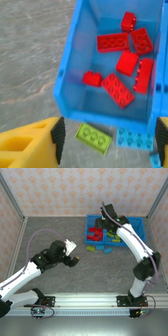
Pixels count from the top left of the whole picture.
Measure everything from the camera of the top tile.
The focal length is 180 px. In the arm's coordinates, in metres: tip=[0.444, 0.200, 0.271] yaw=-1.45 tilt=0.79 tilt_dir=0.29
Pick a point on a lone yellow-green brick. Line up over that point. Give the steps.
Lone yellow-green brick: at (93, 138)
Going straight down, the gripper lands at: (131, 120)
Gap right in the image ≈ -0.072 m
Gap up in the image ≈ -0.033 m
Image right, in the arm's axes = (cos(yaw), sin(yaw)) = (cos(-1.45), sin(-1.45)) = (0.121, -0.993)
Image up, in the arm's axes = (-sin(yaw), cos(yaw)) = (0.993, 0.121)
Move = gap right × image right + gap up × image up = -0.072 × (0.121, -0.993) + (-0.033) × (0.993, 0.121) = (-0.041, 0.068) m
Goal = tip + move = (0.444, 0.200) + (-0.041, 0.068) = (0.403, 0.268) m
Length of the move = √((-0.041)² + 0.068²) = 0.079 m
Lined up already (within 0.02 m)? 0.079 ≥ 0.02, so no
